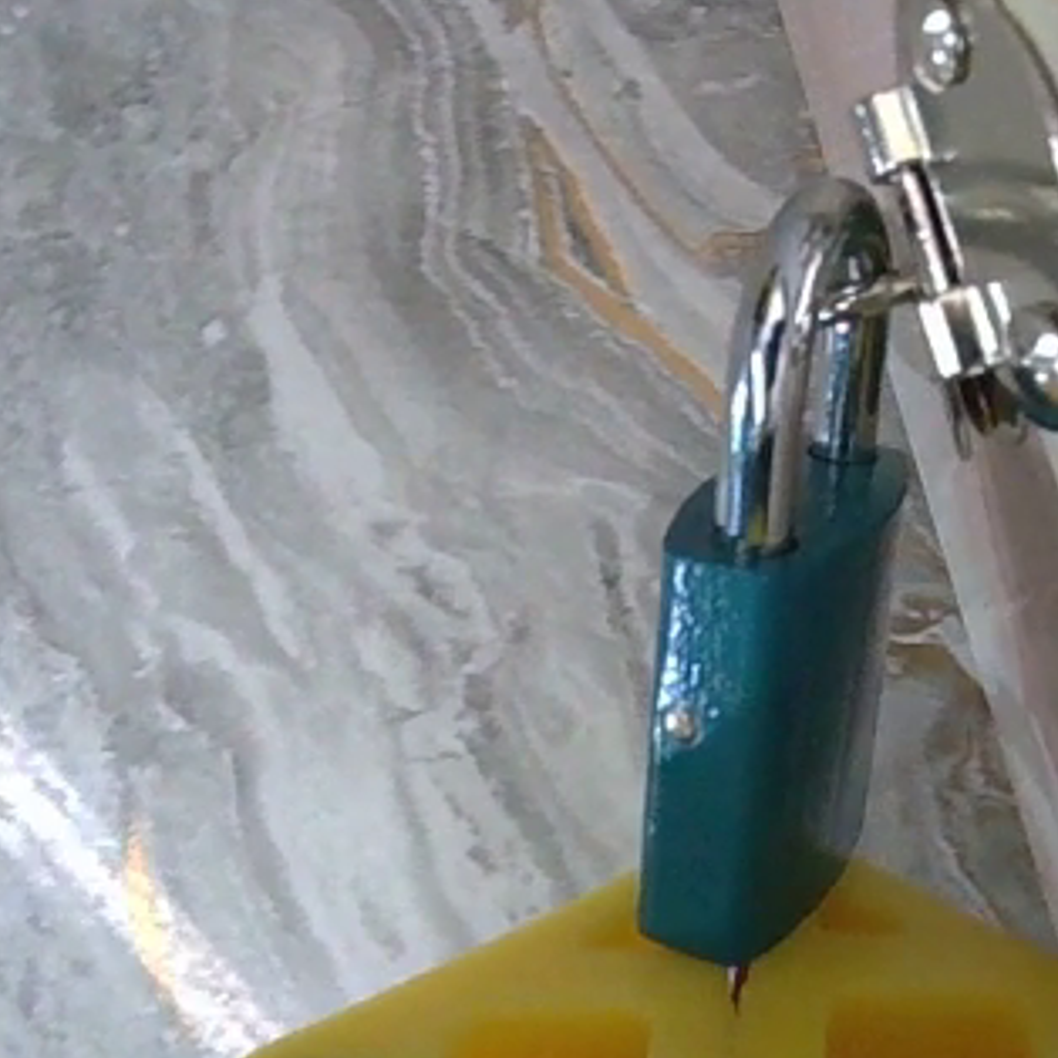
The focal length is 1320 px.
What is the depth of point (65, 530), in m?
0.14
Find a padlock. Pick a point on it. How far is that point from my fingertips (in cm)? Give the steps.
Where the fingertips would meet: at (733, 927), depth ≈ 9.3 cm
Padlock: at (776, 554), depth ≈ 7.0 cm
Ahead = object depth − fingertip depth = 7.0 − 9.3 = -2.3 cm
Right of the fingertips ≈ 0.2 cm
Down from the fingertips ≈ -2.9 cm
Distance = √(ahead² + right² + down²) = √((-2.3)² + 0.2² + (-2.9)²) = 3.7 cm
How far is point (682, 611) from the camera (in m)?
0.07
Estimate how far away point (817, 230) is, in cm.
6.8
